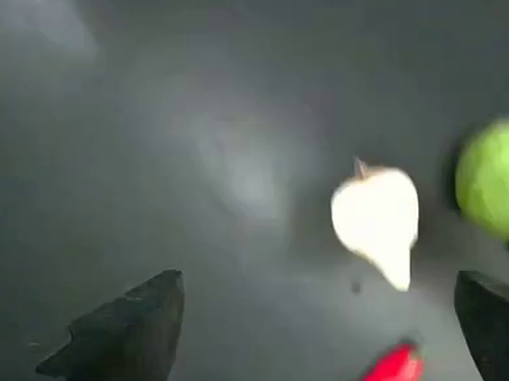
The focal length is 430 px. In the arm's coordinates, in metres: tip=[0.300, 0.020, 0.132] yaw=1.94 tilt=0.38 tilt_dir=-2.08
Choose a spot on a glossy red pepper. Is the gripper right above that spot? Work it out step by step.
Glossy red pepper: at (395, 375)
Where the gripper would land: (363, 243)
Error right in the image ≈ 0.016 m
Error up in the image ≈ -0.074 m
Image right, in the arm's axes = (cos(yaw), sin(yaw)) = (cos(1.94), sin(1.94)) = (-0.361, 0.933)
Image up, in the arm's axes = (-sin(yaw), cos(yaw)) = (-0.933, -0.361)
Move = error right × image right + error up × image up = 0.016 × (-0.361, 0.933) + (-0.074) × (-0.933, -0.361) = (0.063, 0.042) m
Goal = tip + move = (0.300, 0.020) + (0.063, 0.042) = (0.363, 0.062) m
Length of the move = √(0.063² + 0.042²) = 0.076 m
Lined up (within 0.02 m)? 0.076 ≥ 0.02, so no
